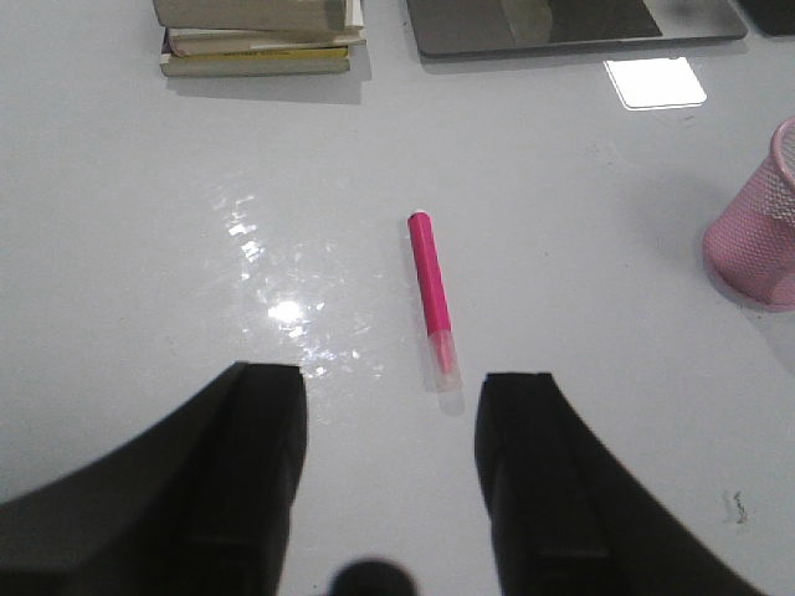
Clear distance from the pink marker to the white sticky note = 0.22 metres
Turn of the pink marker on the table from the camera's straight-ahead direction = 12 degrees
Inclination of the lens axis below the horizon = 59 degrees
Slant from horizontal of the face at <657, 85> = 0 degrees
